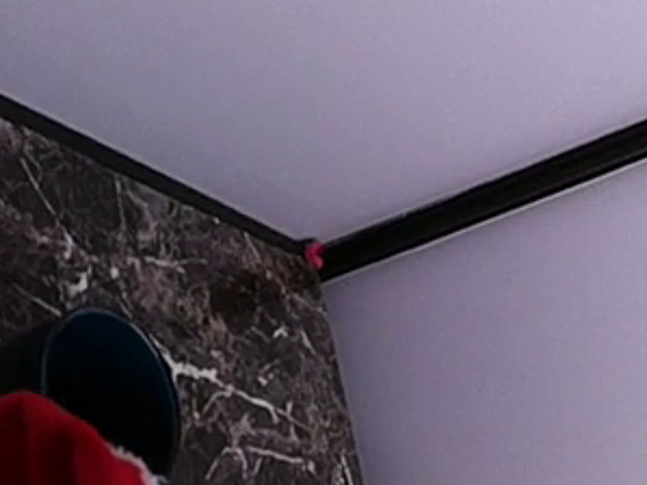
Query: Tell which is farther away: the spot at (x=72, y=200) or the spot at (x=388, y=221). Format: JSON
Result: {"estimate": "spot at (x=388, y=221)"}
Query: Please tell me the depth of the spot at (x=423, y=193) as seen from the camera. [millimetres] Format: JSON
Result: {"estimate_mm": 793}
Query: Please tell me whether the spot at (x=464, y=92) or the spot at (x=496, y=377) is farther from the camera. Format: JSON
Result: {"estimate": "spot at (x=496, y=377)"}
